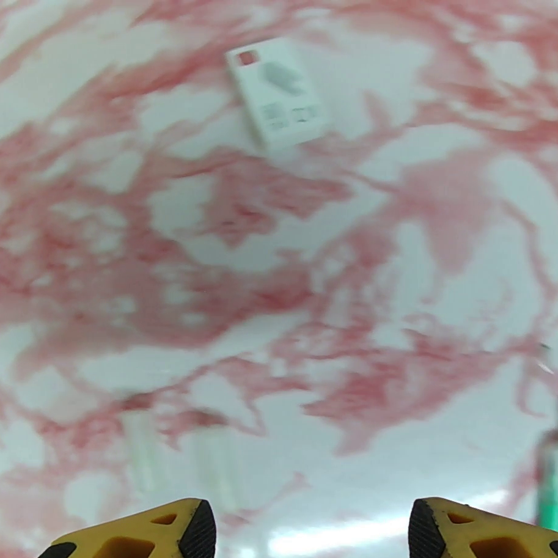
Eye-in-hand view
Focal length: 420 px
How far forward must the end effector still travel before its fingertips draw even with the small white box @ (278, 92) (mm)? 128 mm
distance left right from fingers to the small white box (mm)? 3 mm to the left
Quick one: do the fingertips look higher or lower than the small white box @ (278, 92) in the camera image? lower
